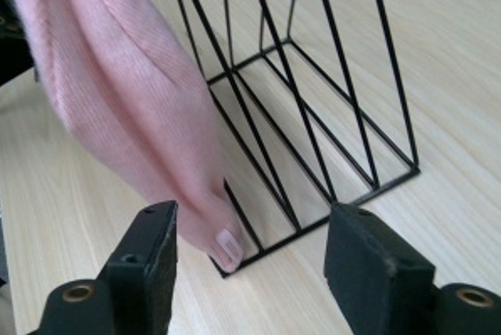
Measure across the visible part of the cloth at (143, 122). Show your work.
Physical span ~ 6.2 cm
Opposite edges: (94, 155), (203, 83)
Span in the image = sqrt((203 - 94)**2 + (155 - 83)**2) = 131 px
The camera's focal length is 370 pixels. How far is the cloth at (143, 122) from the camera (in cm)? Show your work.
Depth = focal length * physical span / span in the image = 370 * 6.2 / 131 = 17.5 cm
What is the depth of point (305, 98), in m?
0.324
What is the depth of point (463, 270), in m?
0.225
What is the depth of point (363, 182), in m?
0.270
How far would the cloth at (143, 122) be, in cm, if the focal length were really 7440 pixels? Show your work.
Depth = focal length * physical span / span in the image = 7440 * 6.2 / 131 = 352.1 cm
